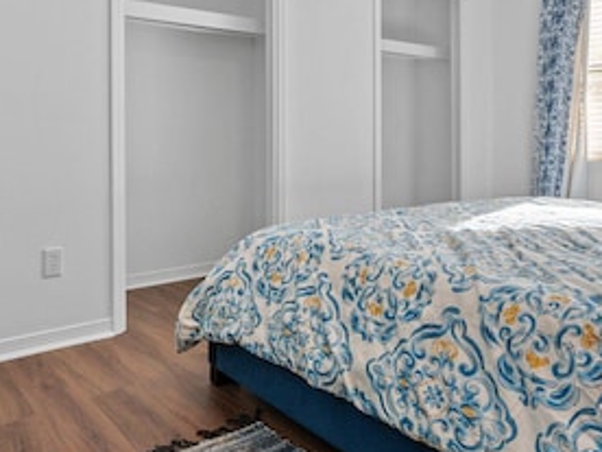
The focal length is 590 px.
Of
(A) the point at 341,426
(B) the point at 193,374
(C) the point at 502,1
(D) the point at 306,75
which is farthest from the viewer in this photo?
(C) the point at 502,1

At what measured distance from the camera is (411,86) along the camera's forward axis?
15.8ft

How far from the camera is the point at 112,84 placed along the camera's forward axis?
269 cm

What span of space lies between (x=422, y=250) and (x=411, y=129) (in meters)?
3.36

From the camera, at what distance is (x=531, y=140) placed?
433 cm

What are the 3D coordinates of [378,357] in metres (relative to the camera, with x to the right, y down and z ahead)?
(0.19, 0.31, 1.51)

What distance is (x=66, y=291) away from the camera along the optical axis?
8.93 feet

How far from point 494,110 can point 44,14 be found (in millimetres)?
3363

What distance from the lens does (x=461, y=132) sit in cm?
450

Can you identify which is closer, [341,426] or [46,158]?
[341,426]

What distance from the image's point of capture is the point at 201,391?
2.28 meters

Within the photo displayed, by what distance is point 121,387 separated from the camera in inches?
91.1

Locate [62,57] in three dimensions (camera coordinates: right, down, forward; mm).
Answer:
(-1063, -753, 2548)

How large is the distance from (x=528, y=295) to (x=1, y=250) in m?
2.13

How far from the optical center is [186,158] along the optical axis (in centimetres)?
397

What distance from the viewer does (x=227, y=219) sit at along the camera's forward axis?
4231 mm

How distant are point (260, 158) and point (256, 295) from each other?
2415 millimetres

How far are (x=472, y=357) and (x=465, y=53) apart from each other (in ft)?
11.8

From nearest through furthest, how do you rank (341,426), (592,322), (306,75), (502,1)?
1. (592,322)
2. (341,426)
3. (306,75)
4. (502,1)

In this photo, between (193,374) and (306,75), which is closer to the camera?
(193,374)

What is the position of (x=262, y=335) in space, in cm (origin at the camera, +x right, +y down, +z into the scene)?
(-12, 32, 189)

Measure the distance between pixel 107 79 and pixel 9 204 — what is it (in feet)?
2.27

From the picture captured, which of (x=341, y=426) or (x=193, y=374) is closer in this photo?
(x=341, y=426)
